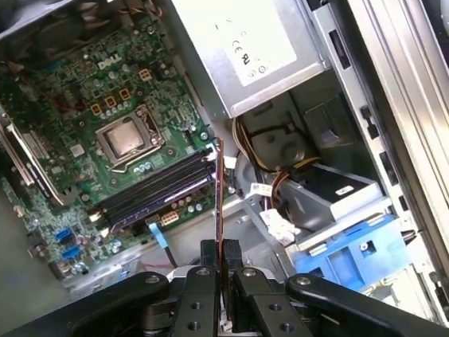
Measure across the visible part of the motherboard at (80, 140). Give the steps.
Physical span: about 24.2 cm
Opposite edges: (1, 181), (187, 86)
Apparent span = sqrt((187 - 1)^2 + (181 - 86)^2) = 209 px
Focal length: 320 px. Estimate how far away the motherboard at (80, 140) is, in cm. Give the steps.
Depth = focal length * physical span / apparent span = 320 * 24.2 / 209 = 37.1 cm
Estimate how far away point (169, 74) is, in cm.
35.5
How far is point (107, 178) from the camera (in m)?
0.37
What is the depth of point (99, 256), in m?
0.38
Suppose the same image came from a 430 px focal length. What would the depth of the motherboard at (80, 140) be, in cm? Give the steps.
Depth = focal length * physical span / apparent span = 430 * 24.2 / 209 = 49.8 cm
